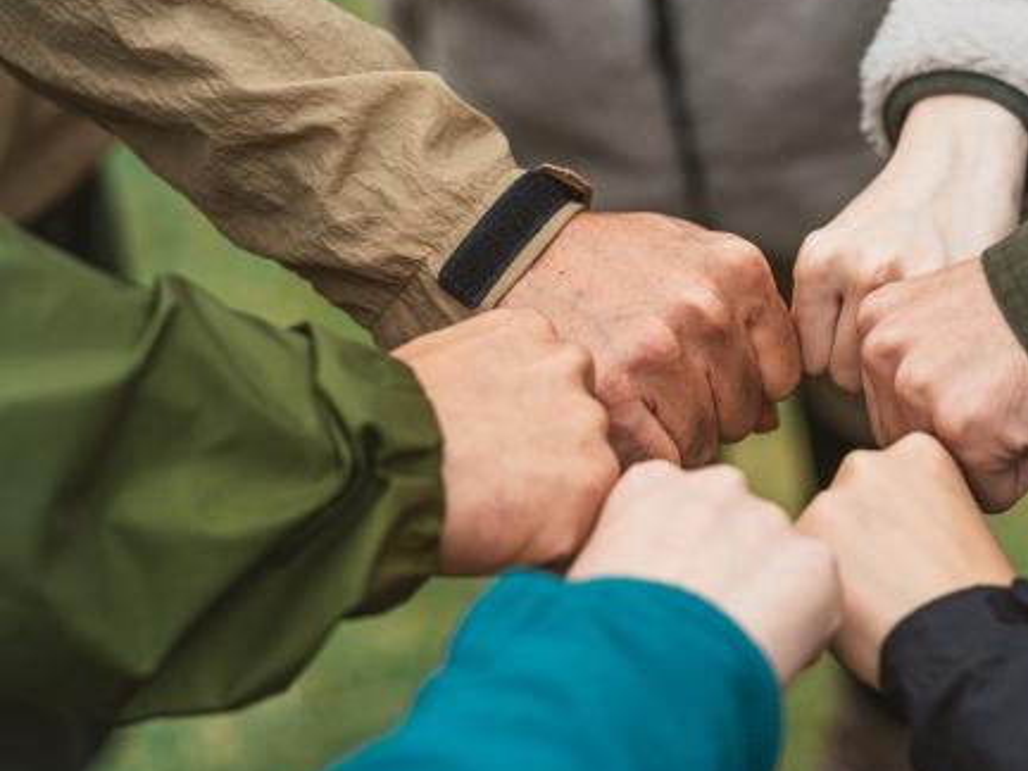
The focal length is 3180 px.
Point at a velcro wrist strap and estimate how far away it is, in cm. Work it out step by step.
Position in the image: (508, 232)
Endpoints: (446, 291), (572, 172)
Span in the image = sqrt((572 - 446)**2 + (291 - 172)**2) = 173 px
Actual span ~ 7.5 cm
Distance from the camera = focal length * actual span / span in the image = 3180 * 7.5 / 173 = 137.9 cm
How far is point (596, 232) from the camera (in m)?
1.394
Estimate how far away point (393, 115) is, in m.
1.367
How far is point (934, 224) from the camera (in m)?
1.391
